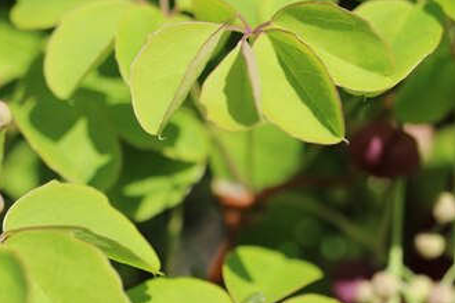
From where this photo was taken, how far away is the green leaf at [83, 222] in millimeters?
Roughly 204 mm
